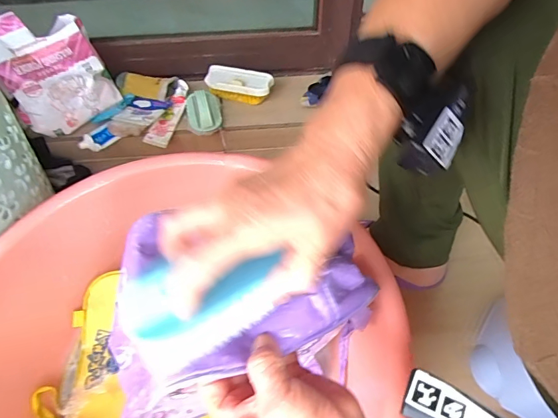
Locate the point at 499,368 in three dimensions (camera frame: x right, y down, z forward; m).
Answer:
(0.297, 0.216, 0.524)

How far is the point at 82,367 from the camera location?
21.07 inches

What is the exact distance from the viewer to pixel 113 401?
1.661 ft

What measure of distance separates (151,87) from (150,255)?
565 millimetres

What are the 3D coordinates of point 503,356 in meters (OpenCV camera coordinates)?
(0.306, 0.202, 0.530)

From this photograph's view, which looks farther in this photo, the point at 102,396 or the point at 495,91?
the point at 102,396

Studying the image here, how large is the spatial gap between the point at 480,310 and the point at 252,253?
472 millimetres

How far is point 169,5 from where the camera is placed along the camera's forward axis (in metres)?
1.030

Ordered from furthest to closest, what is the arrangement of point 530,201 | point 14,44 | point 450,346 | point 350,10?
point 350,10 > point 14,44 > point 450,346 > point 530,201

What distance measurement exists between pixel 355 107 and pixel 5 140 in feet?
1.430

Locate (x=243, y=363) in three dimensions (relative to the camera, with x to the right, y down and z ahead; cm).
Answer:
(-2.5, 10.8, 27.2)

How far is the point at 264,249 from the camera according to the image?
0.236 m

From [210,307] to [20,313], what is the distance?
0.421 meters

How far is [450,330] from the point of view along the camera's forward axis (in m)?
0.564

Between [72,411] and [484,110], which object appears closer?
[484,110]

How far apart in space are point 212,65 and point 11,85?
0.352 metres

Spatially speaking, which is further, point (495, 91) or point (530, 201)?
point (495, 91)

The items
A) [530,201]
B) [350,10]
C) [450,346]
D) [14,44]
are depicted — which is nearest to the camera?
[530,201]

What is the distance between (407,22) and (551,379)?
0.237m

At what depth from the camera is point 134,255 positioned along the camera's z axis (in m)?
0.298

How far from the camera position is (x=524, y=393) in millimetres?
499

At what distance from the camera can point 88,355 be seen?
54.3 cm

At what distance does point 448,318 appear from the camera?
571 mm
